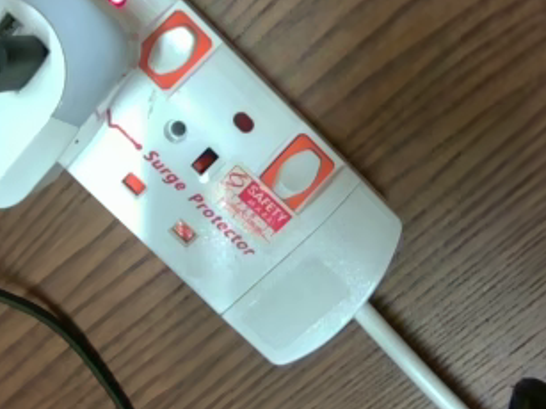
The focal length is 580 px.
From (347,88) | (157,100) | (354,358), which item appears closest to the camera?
(157,100)

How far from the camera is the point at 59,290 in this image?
0.732 ft

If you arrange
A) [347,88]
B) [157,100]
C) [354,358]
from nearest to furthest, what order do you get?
[157,100] → [347,88] → [354,358]

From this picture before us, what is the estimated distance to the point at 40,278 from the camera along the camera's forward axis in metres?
0.22

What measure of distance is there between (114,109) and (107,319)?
92 mm

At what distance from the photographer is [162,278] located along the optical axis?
0.22 metres

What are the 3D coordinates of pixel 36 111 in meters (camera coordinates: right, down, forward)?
(-0.061, -0.024, 0.145)

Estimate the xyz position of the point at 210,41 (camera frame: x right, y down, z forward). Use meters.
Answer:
(-0.019, -0.050, 0.176)

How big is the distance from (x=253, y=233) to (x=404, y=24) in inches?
3.34

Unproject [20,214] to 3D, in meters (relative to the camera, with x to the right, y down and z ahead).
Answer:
(-0.097, 0.004, 0.215)

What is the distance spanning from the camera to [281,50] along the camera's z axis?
19.5cm

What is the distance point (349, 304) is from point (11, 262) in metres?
0.13

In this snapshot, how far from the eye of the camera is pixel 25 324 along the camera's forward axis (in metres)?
0.23

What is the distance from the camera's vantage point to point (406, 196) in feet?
0.68

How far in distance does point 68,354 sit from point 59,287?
0.03 m

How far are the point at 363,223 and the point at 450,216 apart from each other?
4.1 cm

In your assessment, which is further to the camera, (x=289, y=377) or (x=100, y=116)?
(x=289, y=377)

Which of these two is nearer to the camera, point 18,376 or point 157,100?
point 157,100

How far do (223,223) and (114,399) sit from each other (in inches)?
3.83

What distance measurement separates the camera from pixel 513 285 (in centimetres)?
21.5

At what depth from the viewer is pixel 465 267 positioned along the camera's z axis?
0.701ft

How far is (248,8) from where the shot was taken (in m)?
0.19

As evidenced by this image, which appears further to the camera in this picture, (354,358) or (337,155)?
(354,358)
